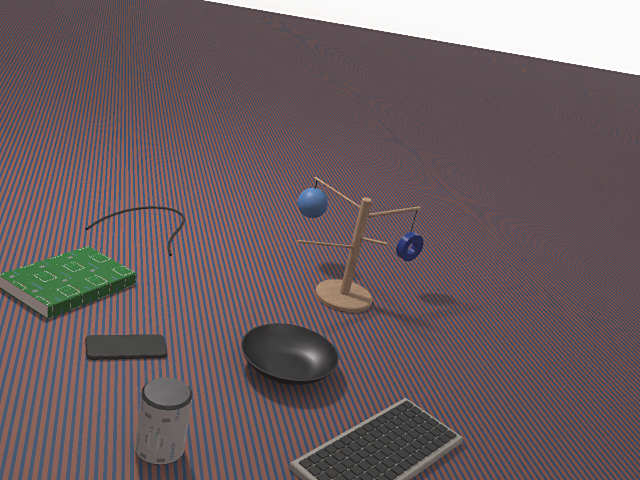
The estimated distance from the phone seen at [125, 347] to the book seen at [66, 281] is 0.7 feet.
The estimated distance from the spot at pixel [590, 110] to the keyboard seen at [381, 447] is 12.5 feet.
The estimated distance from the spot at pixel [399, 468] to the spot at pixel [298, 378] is 0.9 feet.
